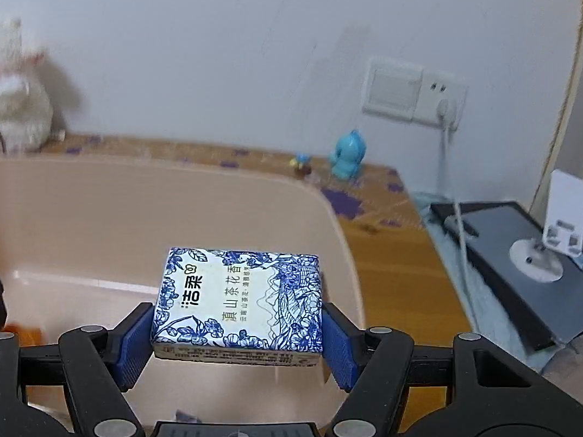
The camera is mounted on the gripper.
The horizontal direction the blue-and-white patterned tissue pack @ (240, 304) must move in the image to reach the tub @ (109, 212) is left.
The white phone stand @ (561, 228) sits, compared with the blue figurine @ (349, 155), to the right in the photo.
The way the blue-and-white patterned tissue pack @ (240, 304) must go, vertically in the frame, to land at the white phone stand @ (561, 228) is up.
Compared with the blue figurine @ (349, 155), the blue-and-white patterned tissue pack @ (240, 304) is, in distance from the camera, closer.
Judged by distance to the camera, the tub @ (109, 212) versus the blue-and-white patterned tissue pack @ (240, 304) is farther.
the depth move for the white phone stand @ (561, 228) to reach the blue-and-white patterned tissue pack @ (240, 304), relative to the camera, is closer
